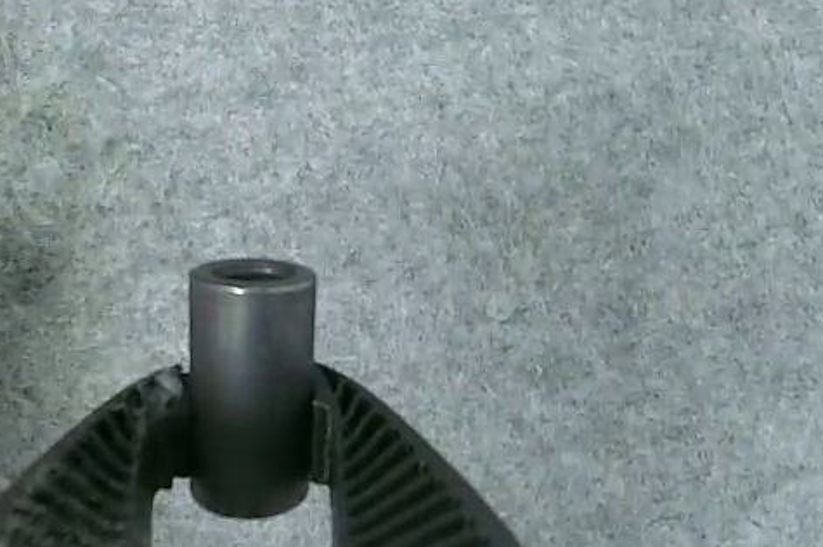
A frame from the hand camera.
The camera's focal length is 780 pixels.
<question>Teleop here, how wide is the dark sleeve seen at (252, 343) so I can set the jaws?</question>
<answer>2.0 centimeters</answer>
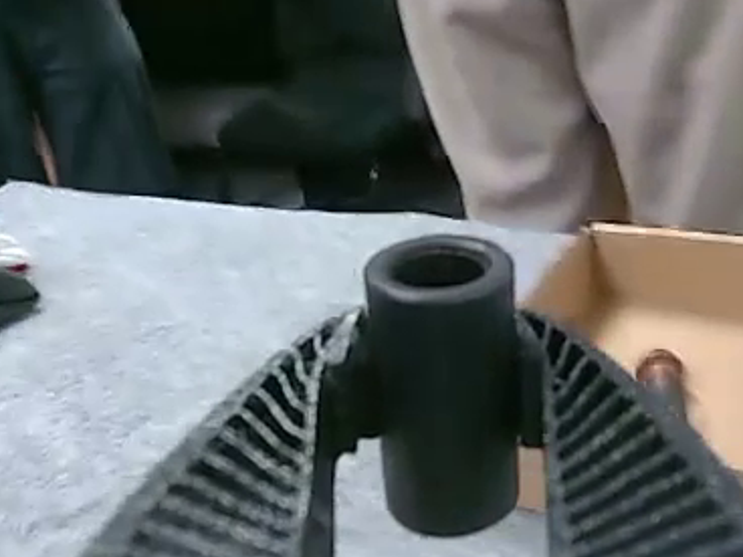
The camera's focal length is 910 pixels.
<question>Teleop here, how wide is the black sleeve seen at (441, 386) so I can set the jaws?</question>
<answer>2.2 centimeters</answer>
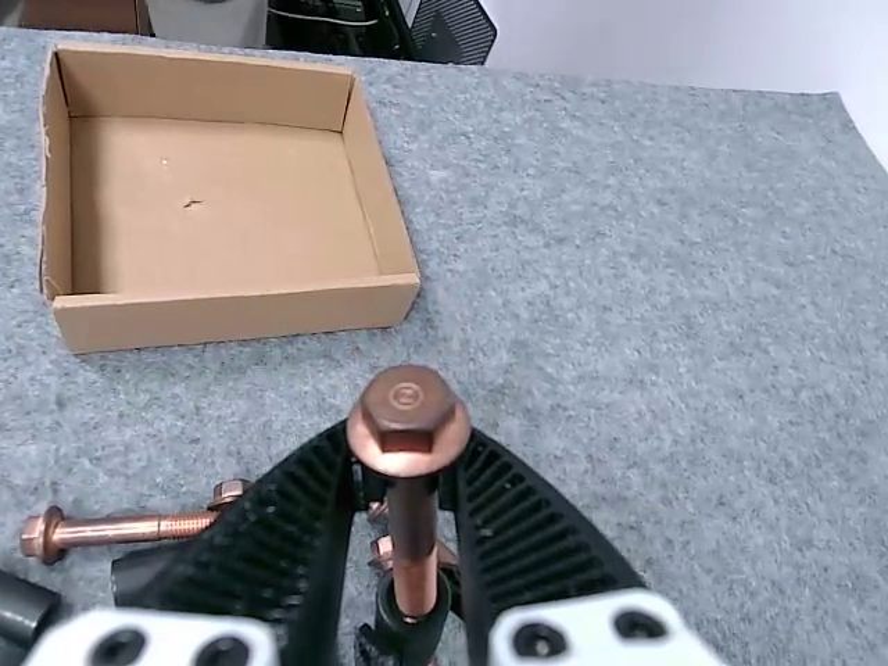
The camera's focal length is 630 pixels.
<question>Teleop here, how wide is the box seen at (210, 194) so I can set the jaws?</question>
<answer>16.4 centimeters</answer>
